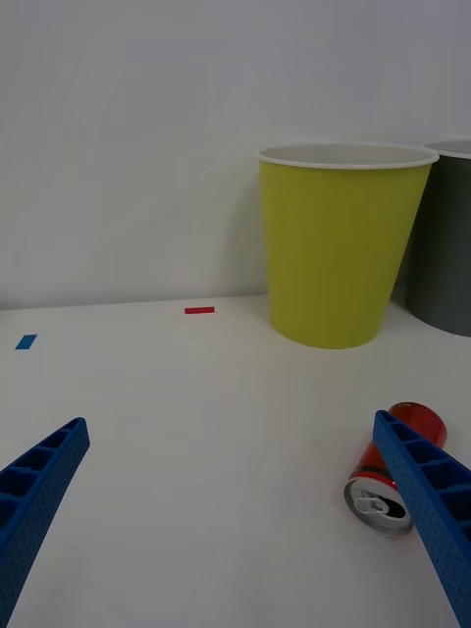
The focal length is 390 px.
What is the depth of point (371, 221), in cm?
40.0
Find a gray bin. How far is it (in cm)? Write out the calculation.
Position in the image: (439, 285)
Edges: (438, 142), (438, 327)
Apparent size = 327 - 142 = 185 px
True size ≈ 26.0 cm
Depth = focal length · true size / apparent size = 390 · 26.0 / 185 = 54.8 cm
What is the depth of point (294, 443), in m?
0.37
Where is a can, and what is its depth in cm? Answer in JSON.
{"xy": [370, 492], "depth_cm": 28.4}
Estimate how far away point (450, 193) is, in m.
0.46
